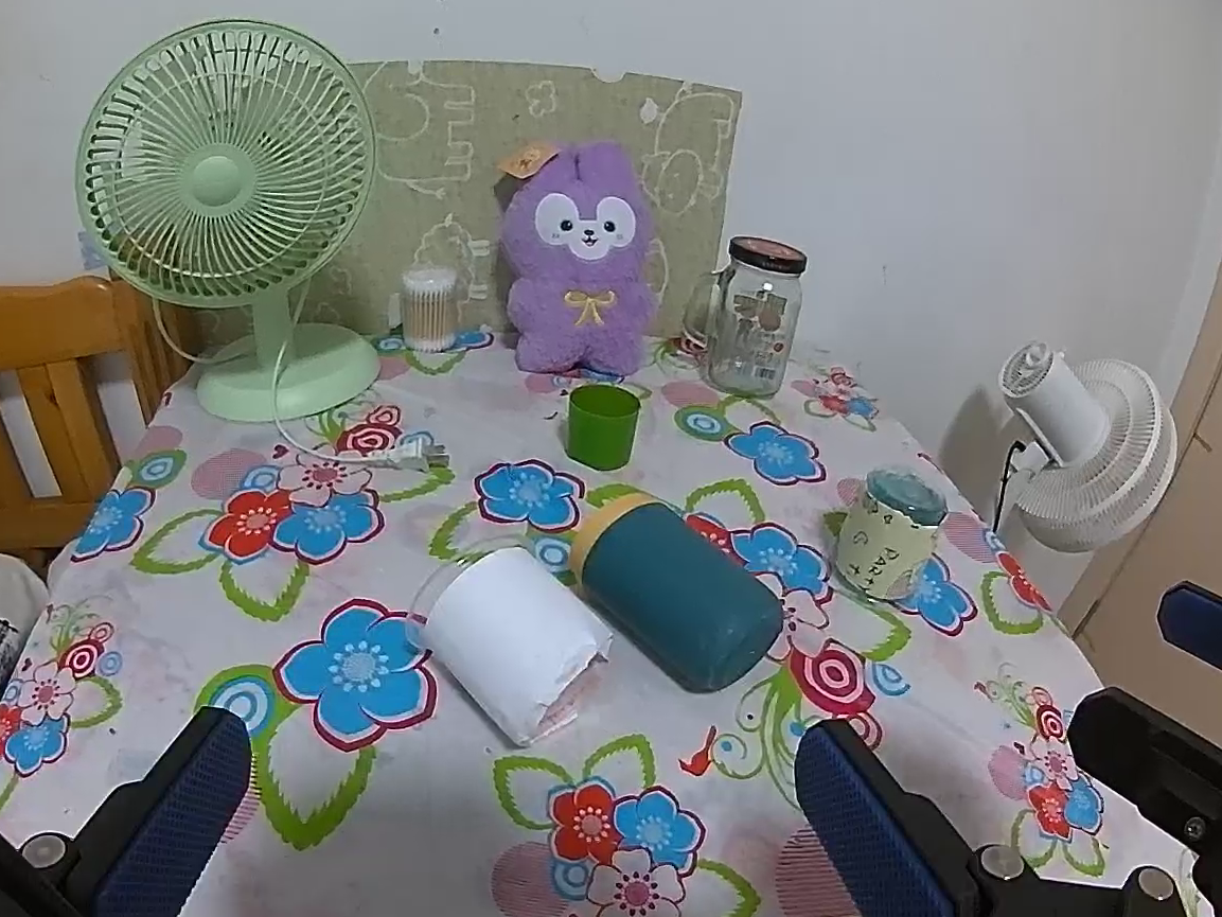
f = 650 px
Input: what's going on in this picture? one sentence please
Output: a purple plush toy, a green fan, some jars and a few other containers sit on a table with a colorful cloth, with gripper fingers showing at the bottom.
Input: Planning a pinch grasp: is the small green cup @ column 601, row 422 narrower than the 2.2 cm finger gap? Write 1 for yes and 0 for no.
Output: 0
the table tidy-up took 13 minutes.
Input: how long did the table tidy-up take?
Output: it took 13 minutes.
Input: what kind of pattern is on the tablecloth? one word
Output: floral
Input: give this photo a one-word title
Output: tabletop
